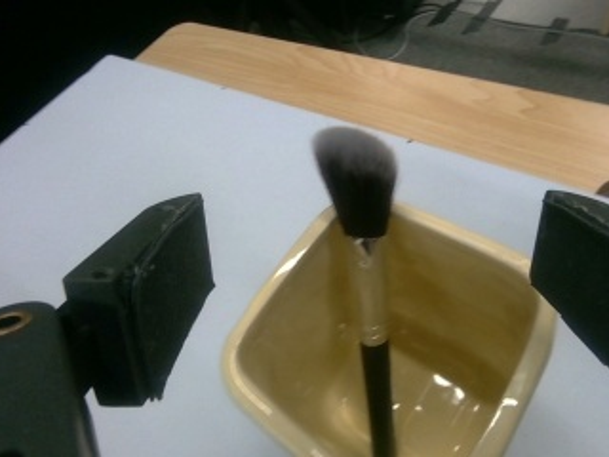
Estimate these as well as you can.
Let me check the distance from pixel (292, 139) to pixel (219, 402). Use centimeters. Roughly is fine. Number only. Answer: 20
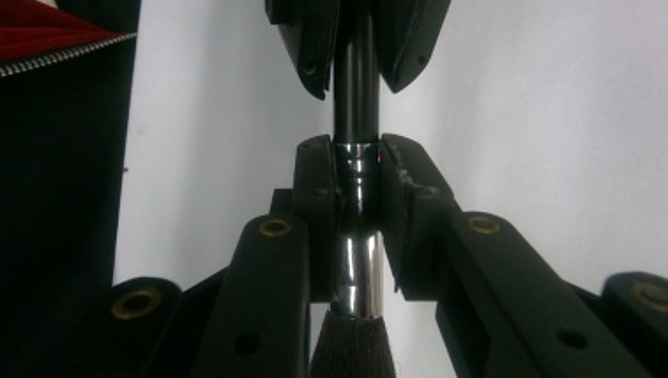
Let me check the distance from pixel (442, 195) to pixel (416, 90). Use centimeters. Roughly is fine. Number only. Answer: 11
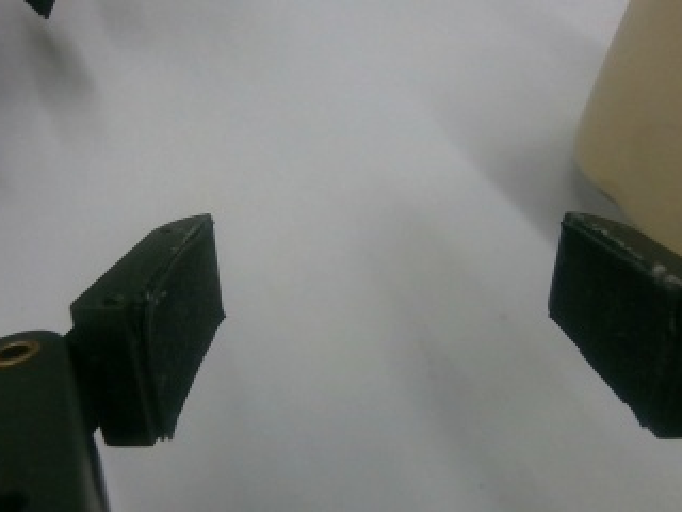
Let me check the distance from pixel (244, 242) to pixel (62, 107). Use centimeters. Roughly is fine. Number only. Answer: 15
